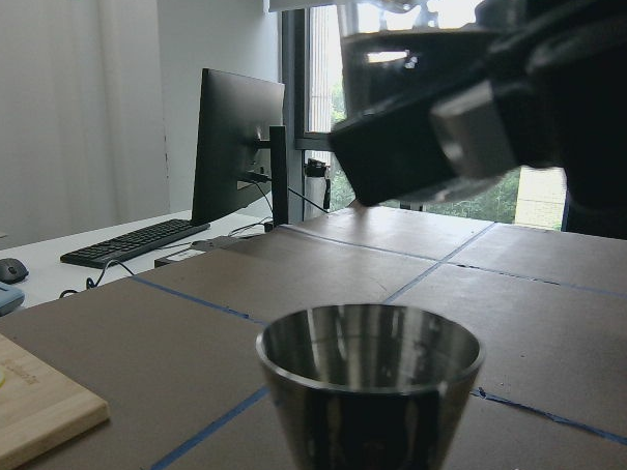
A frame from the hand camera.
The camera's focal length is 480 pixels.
[request] What's the depth to point (103, 32)? (Unit: cm) Just the number.
[reply] 238.5
[request] What's the depth to point (32, 401)? (Unit: cm) Just the number.
[reply] 44.2
[request] What's the depth to point (362, 237)? (Unit: cm) Just the number.
[reply] 107.9
[request] What's the depth to point (75, 272)? (Unit: cm) Just the number.
[reply] 112.6
[request] What's the depth to point (481, 296)? (Unit: cm) Just the number.
[reply] 74.9
[request] What's the depth to point (24, 428)? (Unit: cm) Just the number.
[reply] 40.5
[request] how far is point (24, 428) from point (32, 401) in real life
(Unit: cm) Just the number.
[reply] 4.1
